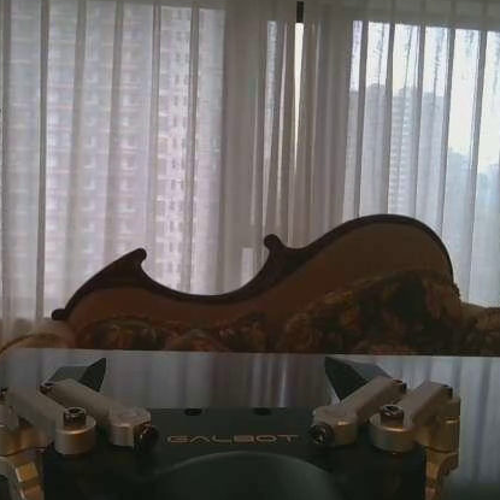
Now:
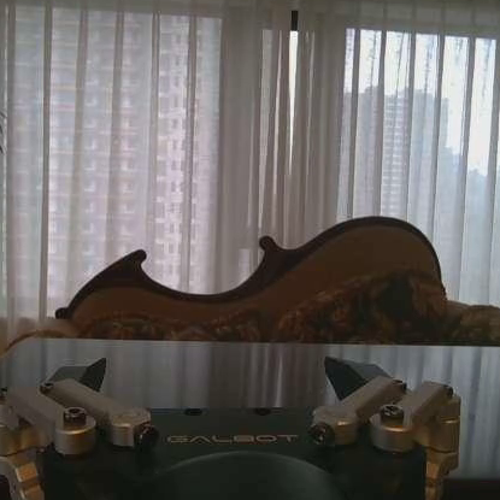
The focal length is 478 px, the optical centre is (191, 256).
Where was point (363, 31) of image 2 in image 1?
[370, 24]
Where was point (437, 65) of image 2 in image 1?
[447, 59]
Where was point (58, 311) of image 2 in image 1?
[54, 312]
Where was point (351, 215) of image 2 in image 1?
[358, 213]
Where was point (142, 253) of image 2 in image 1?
[142, 252]
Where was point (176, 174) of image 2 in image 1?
[177, 171]
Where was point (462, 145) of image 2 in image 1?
[472, 141]
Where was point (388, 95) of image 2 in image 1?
[396, 90]
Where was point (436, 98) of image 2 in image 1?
[446, 92]
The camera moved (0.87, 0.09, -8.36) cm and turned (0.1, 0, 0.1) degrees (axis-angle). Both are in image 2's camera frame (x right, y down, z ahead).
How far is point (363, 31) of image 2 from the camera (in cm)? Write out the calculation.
Same point in image 1: (370, 24)
Lens distortion: small
Without the rotation = (370, 24) rotated by (-0.1, 0, -0.1) degrees = (369, 25)
Parallax in x = 369 - 363 = 6 px, too small to triangulate
Depth by eye ≈ 266.1 cm
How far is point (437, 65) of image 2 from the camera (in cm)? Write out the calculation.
Same point in image 1: (447, 59)
Lens distortion: small
Without the rotation = (447, 59) rotated by (-0.1, 0, -0.1) degrees = (446, 60)
Parallax in x = 446 - 437 = 9 px, too small to triangulate
Depth by eye ≈ 269.7 cm
